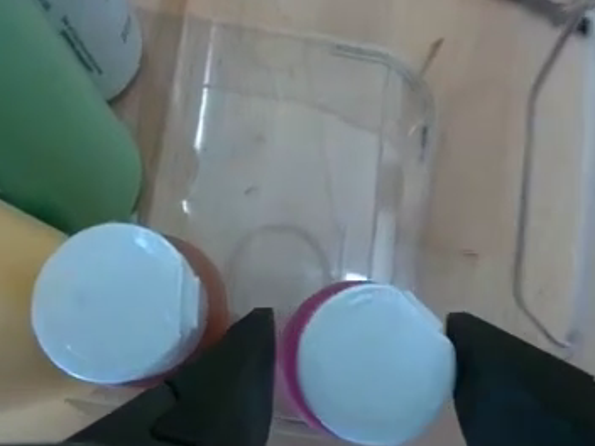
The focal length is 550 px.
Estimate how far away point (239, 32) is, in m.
0.215
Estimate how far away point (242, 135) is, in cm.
20.7
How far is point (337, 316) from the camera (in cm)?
9.3
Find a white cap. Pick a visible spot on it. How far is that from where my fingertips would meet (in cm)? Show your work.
Where the fingertips would meet: at (363, 334), depth: about 11.0 cm
White cap: at (369, 358), depth: about 9.3 cm
Forward = object depth - fingertip depth = 9.3 - 11.0 = -1.7 cm
Right of the fingertips: about -0.1 cm
Down from the fingertips: about 0.1 cm
Distance = sqrt(forward^2 + right^2 + down^2) = sqrt((-1.7)^2 + (-0.1)^2 + 0.1^2) = 1.7 cm
